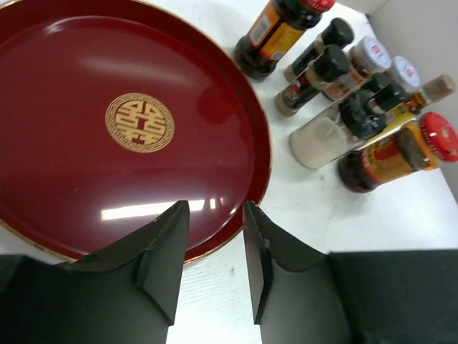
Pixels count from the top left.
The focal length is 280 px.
(1) The gold double-happiness sign width?
Solution: 7.1cm
(2) Depth reading at the red tray?
Solution: 27.5cm
